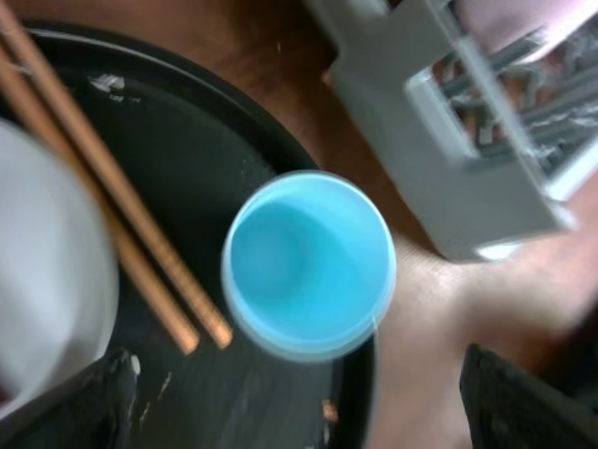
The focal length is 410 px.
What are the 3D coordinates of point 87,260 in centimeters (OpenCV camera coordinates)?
(-11.5, 1.9, 22.0)

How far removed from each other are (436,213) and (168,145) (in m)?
0.178

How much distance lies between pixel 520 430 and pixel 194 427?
208mm

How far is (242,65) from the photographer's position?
10.50 inches

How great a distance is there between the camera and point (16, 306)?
21.2 cm

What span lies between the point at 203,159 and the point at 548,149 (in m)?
0.261

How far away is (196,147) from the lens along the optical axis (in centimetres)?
24.9

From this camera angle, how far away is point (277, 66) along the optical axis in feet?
0.899

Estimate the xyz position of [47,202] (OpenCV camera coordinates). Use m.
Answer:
(-0.135, -0.012, 0.217)

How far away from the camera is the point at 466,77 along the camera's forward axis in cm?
20.9

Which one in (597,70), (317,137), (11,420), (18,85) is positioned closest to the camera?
(11,420)

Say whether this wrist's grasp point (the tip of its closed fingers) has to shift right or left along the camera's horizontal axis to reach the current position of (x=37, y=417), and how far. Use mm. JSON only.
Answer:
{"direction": "left", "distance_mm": 41}

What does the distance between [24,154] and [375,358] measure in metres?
0.230

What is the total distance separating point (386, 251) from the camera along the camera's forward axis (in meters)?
0.190

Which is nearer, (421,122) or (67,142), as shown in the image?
(67,142)

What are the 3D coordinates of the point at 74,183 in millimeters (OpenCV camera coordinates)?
(-119, -21, 213)

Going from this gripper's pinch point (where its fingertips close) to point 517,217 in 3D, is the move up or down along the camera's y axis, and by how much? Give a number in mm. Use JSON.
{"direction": "up", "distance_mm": 38}

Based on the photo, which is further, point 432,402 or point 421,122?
point 432,402

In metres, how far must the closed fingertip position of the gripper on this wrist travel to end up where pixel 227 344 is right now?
0.160

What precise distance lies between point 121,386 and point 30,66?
0.194 metres

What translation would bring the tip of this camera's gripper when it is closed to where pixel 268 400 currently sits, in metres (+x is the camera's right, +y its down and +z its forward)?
(-0.019, 0.075, 0.154)

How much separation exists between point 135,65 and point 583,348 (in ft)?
1.310

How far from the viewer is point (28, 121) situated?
0.674 feet

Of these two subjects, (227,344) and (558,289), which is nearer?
(227,344)

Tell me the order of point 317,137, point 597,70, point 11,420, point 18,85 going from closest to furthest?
point 11,420 → point 18,85 → point 317,137 → point 597,70

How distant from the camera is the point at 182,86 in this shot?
243 mm

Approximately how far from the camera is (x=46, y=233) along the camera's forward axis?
8.58 inches
